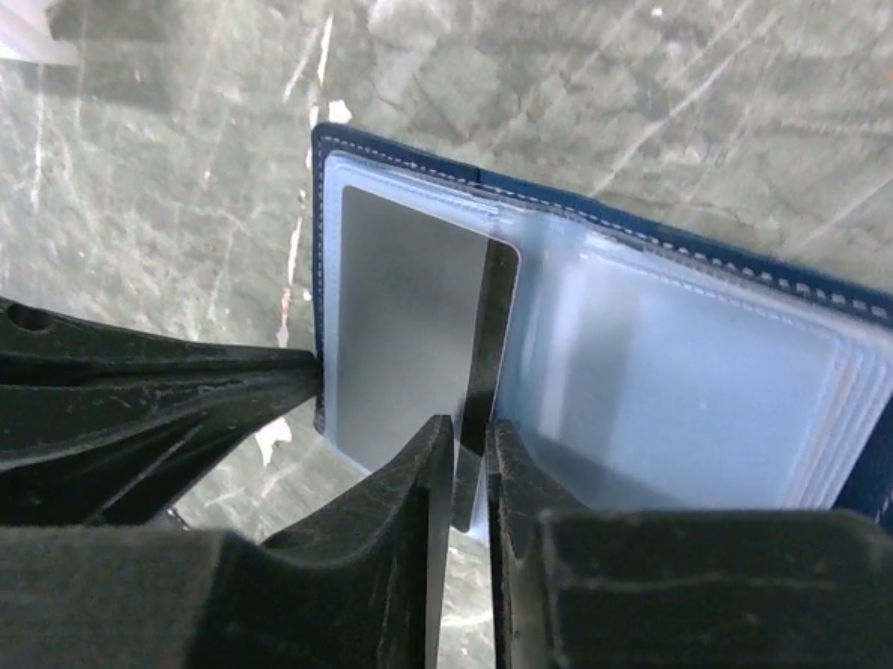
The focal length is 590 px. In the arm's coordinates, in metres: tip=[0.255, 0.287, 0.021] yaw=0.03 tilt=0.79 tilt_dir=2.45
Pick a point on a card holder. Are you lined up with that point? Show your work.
Card holder: pixel (877, 357)
Going straight down, the gripper lands at: (480, 423)
Error right in the picture: about 0.078 m
Error up in the picture: about 0.038 m
Picture right, in the arm's axes = (cos(yaw), sin(yaw)) = (cos(0.03), sin(0.03)) = (1.000, 0.030)
Picture up, in the arm's axes = (-sin(yaw), cos(yaw)) = (-0.030, 1.000)
Move = error right * picture right + error up * picture up = 0.078 * (1.000, 0.030) + 0.038 * (-0.030, 1.000) = (0.077, 0.040) m
Target = tip + move = (0.255, 0.287) + (0.077, 0.040) = (0.332, 0.327) m
Distance to move = sqrt(0.077^2 + 0.040^2) = 0.087 m
Lined up (within 0.02 m)? 0.087 >= 0.02, so no
